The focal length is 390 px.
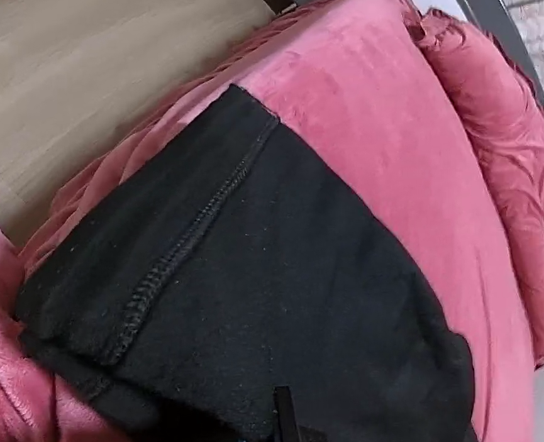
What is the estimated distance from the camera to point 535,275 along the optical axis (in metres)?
1.233

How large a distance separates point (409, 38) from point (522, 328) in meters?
1.005

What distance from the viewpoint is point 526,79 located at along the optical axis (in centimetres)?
138.7

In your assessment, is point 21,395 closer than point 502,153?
Yes

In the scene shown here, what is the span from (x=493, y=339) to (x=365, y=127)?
510 mm

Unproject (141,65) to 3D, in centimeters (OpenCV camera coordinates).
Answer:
(-30.1, -38.4, 84.2)

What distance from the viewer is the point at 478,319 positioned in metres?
0.567

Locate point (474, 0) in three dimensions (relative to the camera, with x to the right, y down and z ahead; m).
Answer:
(0.891, -1.035, 1.363)

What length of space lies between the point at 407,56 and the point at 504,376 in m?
0.721

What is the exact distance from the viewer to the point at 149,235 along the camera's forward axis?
0.122 meters

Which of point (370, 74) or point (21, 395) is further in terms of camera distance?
point (370, 74)

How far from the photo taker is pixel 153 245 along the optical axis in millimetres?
120

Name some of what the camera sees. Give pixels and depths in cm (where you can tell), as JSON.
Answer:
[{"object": "bunched pink duvet", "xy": [506, 131], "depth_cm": 105.6}, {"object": "black fleece pants", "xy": [242, 270]}, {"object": "pink blanket-covered bed", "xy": [368, 81], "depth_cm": 49.2}]

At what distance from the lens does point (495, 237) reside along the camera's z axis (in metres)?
0.984

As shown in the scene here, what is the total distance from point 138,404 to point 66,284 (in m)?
0.041

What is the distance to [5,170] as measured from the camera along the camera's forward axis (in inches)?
21.26

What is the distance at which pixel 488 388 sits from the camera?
0.534m

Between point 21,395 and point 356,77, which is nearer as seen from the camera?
point 21,395
